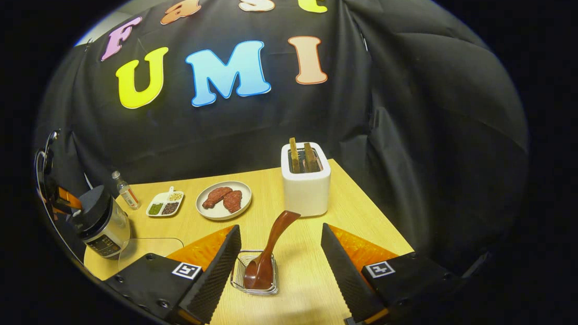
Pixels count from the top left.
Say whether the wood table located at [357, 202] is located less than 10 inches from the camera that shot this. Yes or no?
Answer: No.
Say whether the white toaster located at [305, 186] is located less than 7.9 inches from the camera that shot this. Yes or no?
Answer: No.
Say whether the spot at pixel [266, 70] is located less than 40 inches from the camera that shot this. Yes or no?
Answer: Yes.
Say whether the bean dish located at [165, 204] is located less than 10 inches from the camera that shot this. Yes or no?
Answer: No.
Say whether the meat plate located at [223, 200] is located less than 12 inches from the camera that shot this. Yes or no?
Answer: No.
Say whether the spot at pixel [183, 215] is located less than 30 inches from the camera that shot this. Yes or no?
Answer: Yes.
